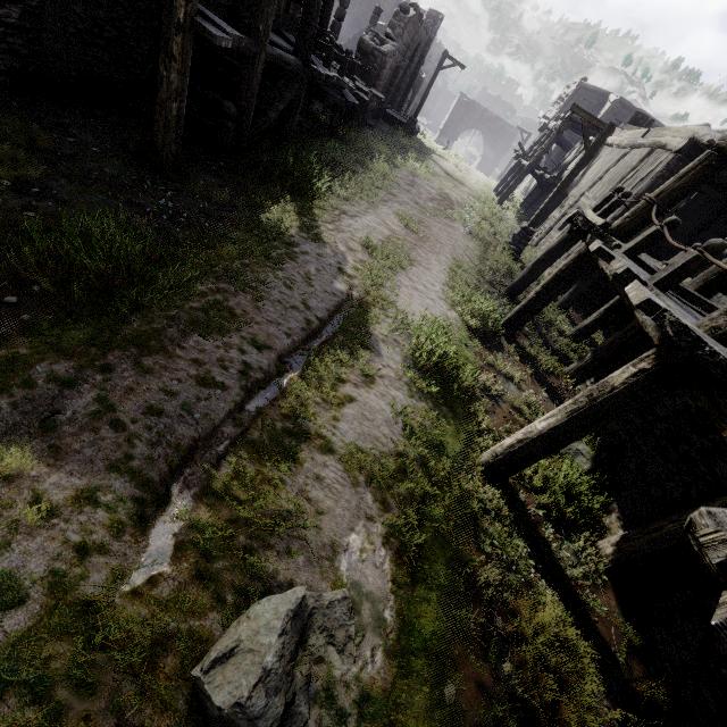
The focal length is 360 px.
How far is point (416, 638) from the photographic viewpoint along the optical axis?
10.1 ft

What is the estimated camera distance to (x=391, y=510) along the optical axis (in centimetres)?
379

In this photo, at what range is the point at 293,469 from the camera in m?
3.59

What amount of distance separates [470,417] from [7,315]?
5.69 m

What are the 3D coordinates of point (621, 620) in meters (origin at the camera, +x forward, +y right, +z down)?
(4.47, 3.18, 3.17)

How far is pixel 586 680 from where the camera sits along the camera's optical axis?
137 inches

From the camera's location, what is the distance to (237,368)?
4152 millimetres

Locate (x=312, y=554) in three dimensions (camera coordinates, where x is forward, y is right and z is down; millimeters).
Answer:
(3105, -432, 1635)

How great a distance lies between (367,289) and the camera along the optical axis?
22.4 feet

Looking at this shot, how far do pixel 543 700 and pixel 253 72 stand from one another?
10.8 m

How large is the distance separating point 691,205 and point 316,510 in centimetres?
1534

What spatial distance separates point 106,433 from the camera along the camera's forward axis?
9.93ft

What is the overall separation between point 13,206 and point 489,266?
11.1 meters

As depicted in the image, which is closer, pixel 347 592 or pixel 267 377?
pixel 347 592

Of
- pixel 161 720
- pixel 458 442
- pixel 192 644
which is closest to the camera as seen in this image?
pixel 161 720

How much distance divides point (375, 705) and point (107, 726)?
1694mm

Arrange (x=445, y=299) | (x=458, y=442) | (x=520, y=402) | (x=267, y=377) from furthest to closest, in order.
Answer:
(x=445, y=299) → (x=520, y=402) → (x=458, y=442) → (x=267, y=377)

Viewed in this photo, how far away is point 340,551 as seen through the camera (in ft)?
10.6

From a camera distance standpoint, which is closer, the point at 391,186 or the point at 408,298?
the point at 408,298

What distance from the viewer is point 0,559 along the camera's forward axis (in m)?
2.25

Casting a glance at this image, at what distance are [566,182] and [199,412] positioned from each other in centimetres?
1389

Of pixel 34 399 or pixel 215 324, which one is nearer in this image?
pixel 34 399

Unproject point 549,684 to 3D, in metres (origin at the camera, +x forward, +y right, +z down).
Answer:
(3.53, 1.80, 3.11)
